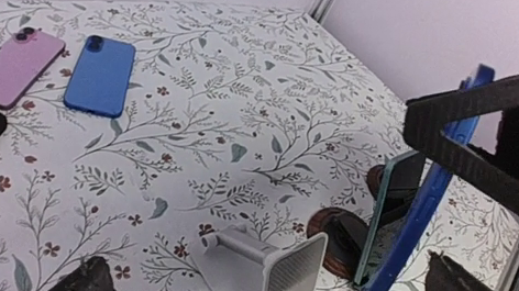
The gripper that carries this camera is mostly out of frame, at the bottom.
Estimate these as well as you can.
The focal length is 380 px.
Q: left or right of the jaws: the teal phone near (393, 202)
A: right
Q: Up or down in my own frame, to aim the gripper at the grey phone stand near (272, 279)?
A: down
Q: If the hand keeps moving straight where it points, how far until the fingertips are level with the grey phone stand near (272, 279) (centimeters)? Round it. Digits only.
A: 10
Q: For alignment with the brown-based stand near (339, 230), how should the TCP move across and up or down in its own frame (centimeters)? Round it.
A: right: 8, down: 21
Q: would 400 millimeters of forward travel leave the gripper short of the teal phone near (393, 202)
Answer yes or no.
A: No.
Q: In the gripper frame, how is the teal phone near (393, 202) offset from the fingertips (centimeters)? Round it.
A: right: 11, down: 15, forward: 19
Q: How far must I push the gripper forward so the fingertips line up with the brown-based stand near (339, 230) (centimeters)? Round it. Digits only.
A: 22
